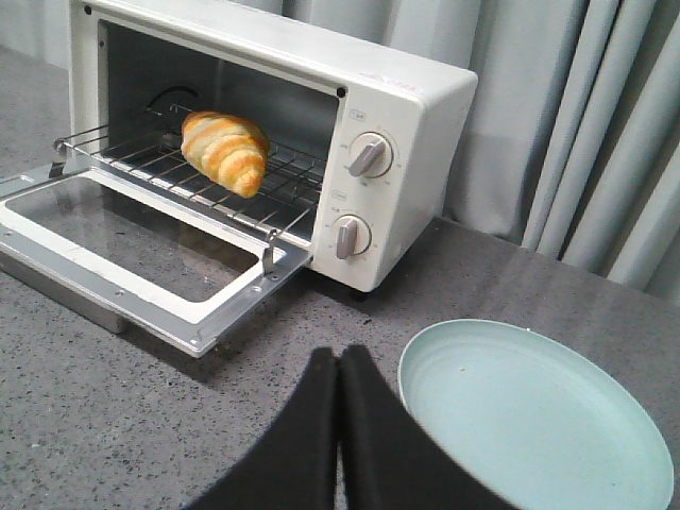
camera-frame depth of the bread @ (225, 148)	48.1 cm.
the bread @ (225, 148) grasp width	6.6 cm.
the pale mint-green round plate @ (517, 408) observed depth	41.2 cm.
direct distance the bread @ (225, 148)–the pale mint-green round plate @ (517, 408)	33.6 cm.
